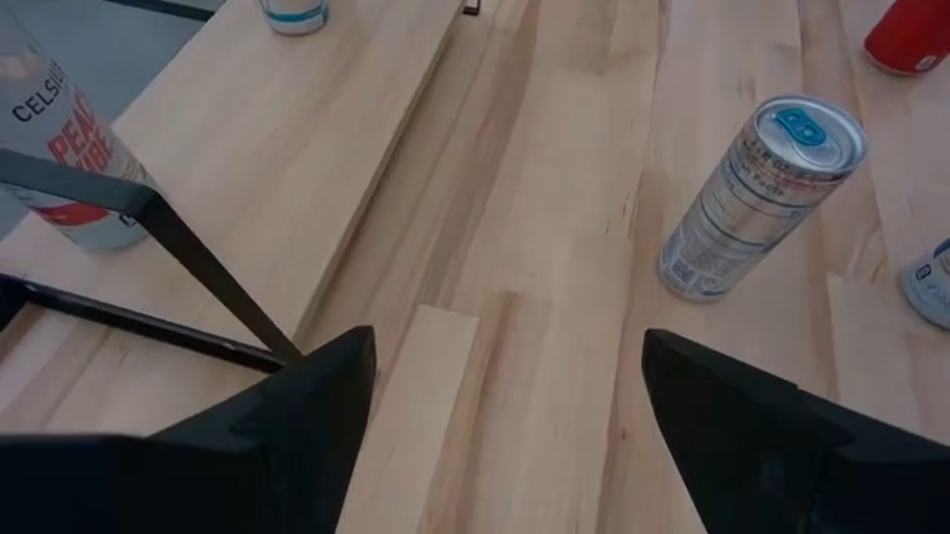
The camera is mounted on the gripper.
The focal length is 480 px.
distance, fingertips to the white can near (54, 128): 9.8 inches
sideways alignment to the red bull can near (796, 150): Right: 5.5 inches
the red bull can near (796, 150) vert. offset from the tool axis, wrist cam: Up: 1.3 inches
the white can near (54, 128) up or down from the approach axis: Up
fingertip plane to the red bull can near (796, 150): 5.4 inches
